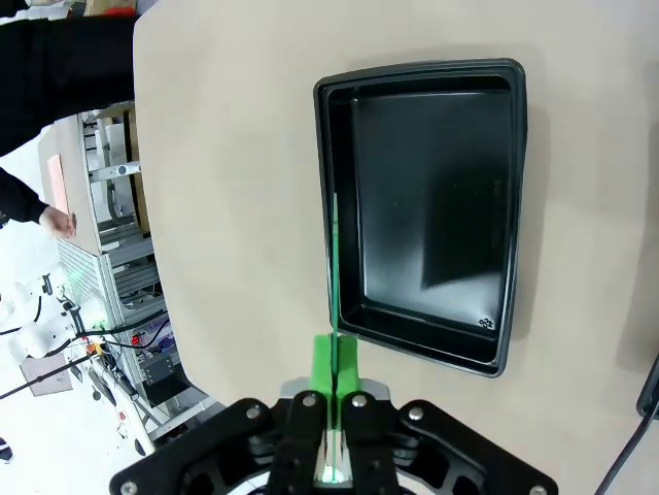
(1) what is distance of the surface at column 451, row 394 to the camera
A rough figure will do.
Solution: around 27 centimetres
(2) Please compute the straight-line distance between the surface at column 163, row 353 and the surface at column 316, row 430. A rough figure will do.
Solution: around 171 centimetres
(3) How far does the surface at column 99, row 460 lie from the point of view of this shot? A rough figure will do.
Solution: around 211 centimetres
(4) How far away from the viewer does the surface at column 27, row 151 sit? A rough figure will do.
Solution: around 204 centimetres
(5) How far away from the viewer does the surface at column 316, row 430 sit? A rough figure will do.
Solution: around 9 centimetres
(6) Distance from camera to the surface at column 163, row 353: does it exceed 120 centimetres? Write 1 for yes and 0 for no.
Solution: 1
